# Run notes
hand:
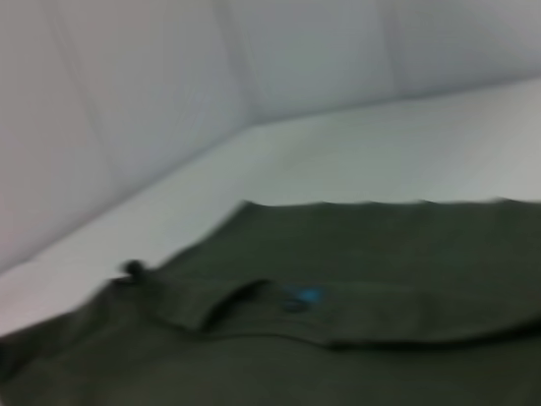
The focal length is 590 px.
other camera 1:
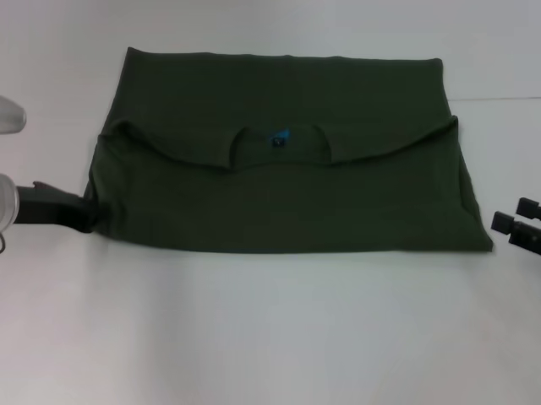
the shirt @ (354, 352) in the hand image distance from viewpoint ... 16.8 inches
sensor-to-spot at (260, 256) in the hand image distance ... 25.6 inches
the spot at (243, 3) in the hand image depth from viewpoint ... 47.7 inches
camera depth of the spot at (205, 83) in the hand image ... 48.4 inches
